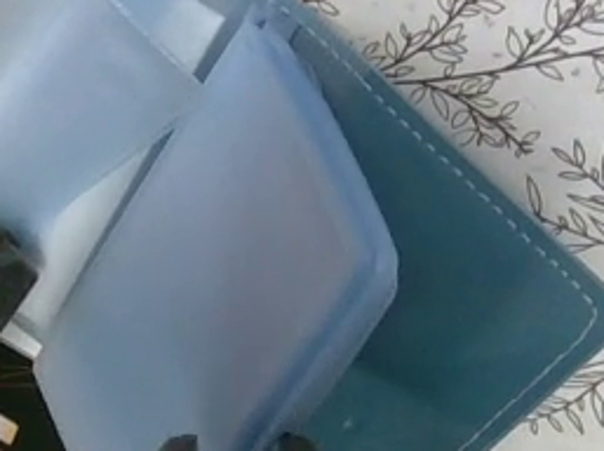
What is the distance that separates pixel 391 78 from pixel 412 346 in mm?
48

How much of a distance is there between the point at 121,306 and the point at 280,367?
53mm

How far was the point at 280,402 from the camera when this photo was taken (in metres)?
0.139

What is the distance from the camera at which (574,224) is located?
0.171 meters

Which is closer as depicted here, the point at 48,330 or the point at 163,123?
the point at 163,123

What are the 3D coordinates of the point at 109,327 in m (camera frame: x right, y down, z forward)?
(-0.039, 0.021, 0.183)

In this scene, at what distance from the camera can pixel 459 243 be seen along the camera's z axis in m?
0.165

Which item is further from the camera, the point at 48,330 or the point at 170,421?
the point at 48,330

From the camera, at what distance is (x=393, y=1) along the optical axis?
163 mm

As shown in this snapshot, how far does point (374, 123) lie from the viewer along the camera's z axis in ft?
0.548

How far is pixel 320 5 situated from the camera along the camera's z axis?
0.546ft

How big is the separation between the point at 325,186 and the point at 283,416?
3.5 centimetres

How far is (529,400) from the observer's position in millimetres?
168

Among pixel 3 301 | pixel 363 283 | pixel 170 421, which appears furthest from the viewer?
pixel 3 301

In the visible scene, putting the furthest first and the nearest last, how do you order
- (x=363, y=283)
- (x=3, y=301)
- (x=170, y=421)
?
1. (x=3, y=301)
2. (x=170, y=421)
3. (x=363, y=283)

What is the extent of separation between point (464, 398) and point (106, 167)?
0.082m

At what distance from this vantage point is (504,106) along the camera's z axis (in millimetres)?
166

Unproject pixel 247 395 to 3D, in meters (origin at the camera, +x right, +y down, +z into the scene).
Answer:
(-0.009, 0.027, 0.145)

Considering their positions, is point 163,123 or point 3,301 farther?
point 3,301

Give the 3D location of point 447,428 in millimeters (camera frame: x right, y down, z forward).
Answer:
(27, 38, 172)

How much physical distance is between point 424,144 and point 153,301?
0.057 metres

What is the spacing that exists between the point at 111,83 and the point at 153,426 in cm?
6.2

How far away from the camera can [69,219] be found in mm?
195
